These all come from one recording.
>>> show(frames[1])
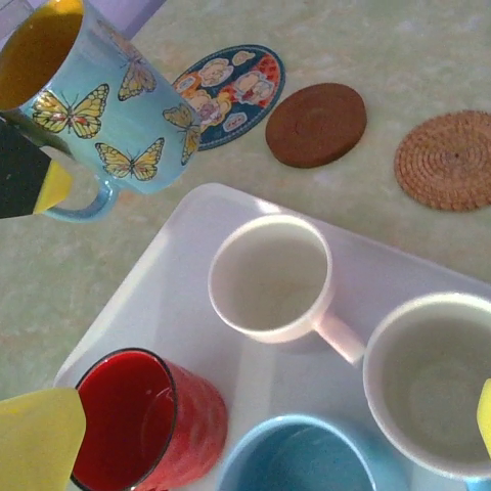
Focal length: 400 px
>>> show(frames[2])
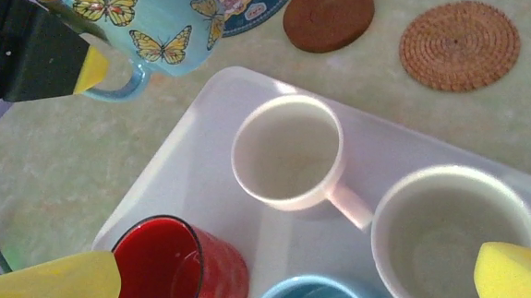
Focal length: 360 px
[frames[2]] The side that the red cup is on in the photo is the left.
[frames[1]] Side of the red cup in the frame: left.
